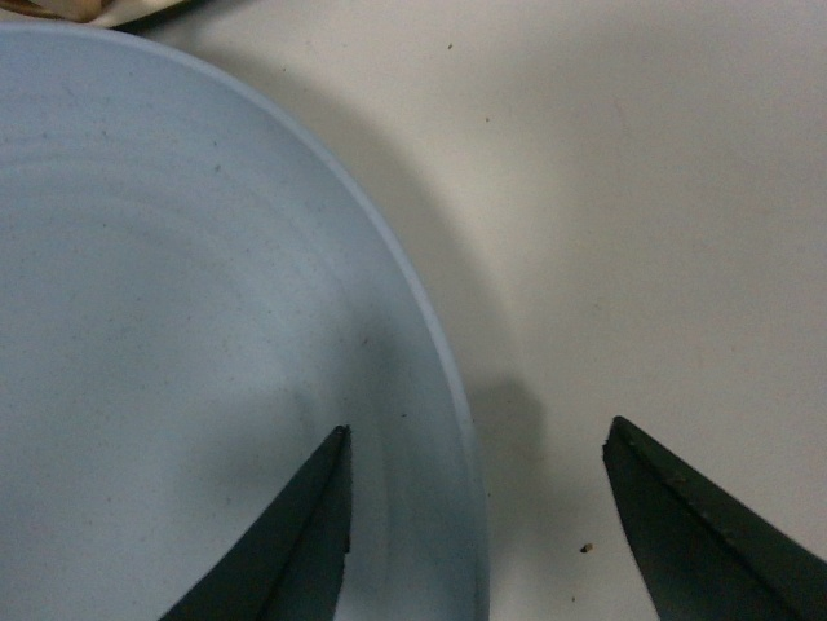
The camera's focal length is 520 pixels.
jaw alignment to the light blue plate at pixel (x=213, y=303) ... Left by 6 centimeters, then up by 1 centimeter.
the light blue plate forward offset from the gripper tips along the tool axis ... 3 centimeters.
